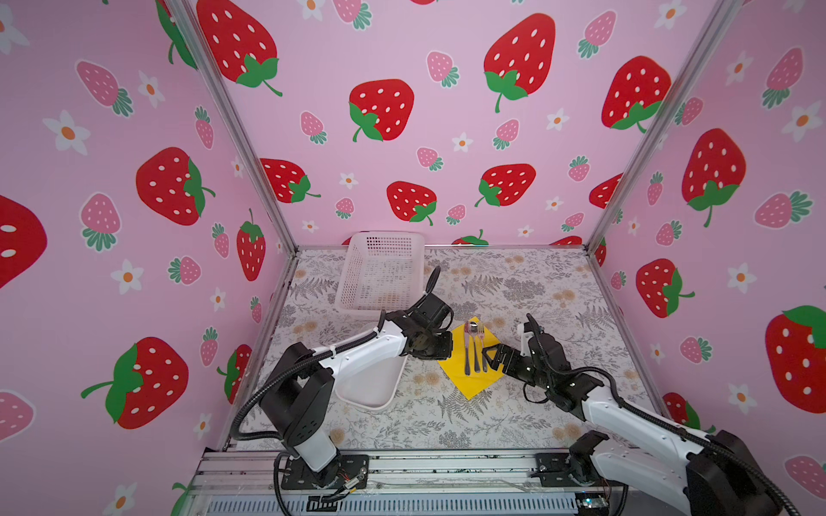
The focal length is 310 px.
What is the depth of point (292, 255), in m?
1.265
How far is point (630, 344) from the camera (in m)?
1.027
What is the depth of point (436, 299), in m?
0.688
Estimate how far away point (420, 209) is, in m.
1.153
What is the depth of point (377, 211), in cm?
116.2
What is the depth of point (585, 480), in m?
0.671
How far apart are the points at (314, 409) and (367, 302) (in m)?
0.627
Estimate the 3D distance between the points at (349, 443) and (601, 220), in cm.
113.2
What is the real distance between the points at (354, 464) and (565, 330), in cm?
73.0
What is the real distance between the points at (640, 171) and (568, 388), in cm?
77.8
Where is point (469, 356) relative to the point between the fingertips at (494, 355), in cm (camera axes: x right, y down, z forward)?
-5.8, 2.4, 8.7
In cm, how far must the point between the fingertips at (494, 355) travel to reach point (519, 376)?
11.5
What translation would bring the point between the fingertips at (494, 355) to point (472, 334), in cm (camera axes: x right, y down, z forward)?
-4.4, -3.7, 12.0
